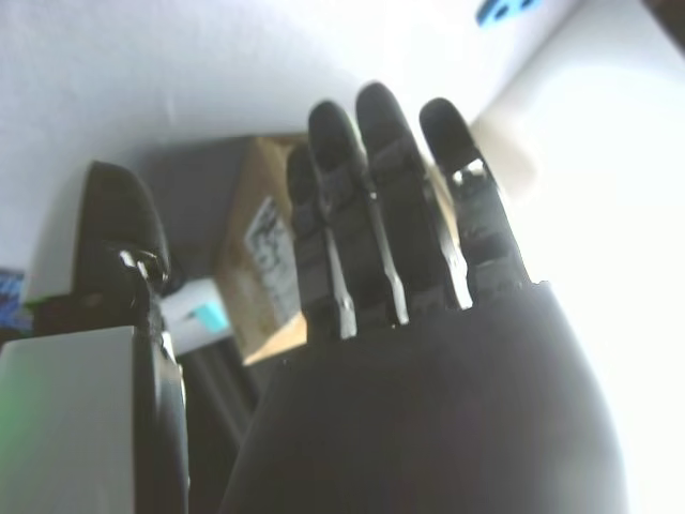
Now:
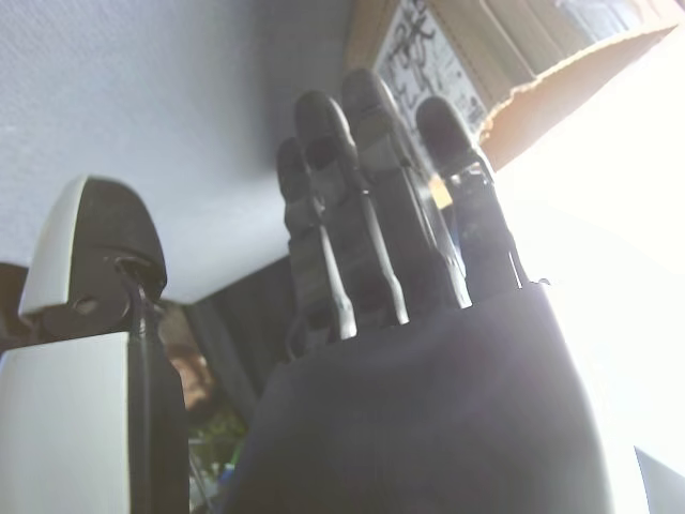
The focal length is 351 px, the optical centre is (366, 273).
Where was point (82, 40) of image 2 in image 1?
out of view
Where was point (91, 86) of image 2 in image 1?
out of view
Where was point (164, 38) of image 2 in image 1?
[52, 196]
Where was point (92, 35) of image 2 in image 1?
out of view
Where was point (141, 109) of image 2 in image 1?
[17, 240]
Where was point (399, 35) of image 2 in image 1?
[262, 223]
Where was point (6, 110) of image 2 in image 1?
out of view
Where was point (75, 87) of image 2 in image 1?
out of view
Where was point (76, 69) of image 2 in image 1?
out of view
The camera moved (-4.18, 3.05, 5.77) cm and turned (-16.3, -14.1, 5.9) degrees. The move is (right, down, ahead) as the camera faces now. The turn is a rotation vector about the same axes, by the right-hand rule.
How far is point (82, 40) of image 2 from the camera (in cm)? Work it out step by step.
Same point in image 1: out of view, so can't triangulate
Depth ≈ 17.1 cm
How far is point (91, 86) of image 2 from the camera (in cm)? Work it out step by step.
Same point in image 1: out of view, so can't triangulate
Depth ≈ 19.7 cm
